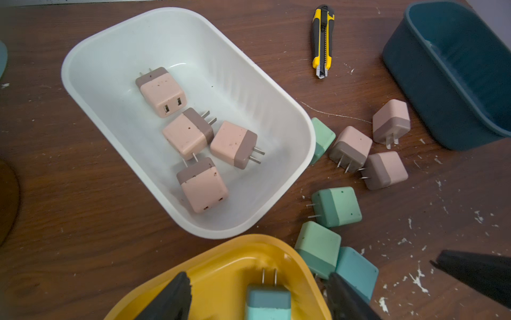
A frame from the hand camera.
<question>In the camera view, which side of the teal-blue cube-shaped plastic plug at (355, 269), left or right, faces away from the gripper?
1: right
2: left</question>
<answer>1</answer>
<question>Going by the picture, should the teal-blue cube-shaped plastic plug be shifted right or left to make it more off-centre?
1: right
2: left</question>
<answer>1</answer>
<question>Should a person facing the camera turn right to look at the white tray at (169, 38)?
1: no
2: yes</question>
<answer>2</answer>
